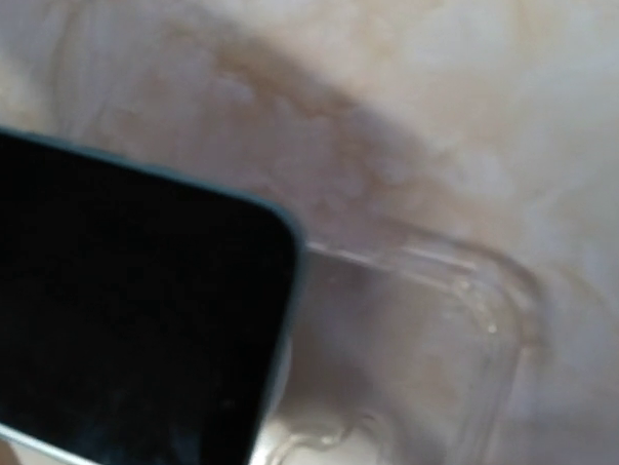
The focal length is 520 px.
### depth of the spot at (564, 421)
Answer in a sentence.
The distance from the camera to the spot at (564, 421) is 4 inches.

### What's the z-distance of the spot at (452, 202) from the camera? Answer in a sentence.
Looking through the camera, the spot at (452, 202) is about 5 inches away.

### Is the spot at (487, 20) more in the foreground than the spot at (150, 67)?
yes

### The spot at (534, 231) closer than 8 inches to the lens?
yes

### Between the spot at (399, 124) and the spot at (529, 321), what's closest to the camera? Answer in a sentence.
Between the spot at (399, 124) and the spot at (529, 321), the lens is nearest to the spot at (529, 321).

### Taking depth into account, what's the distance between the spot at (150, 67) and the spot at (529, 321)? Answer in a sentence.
The vector from the spot at (150, 67) to the spot at (529, 321) has a length of 6 inches.

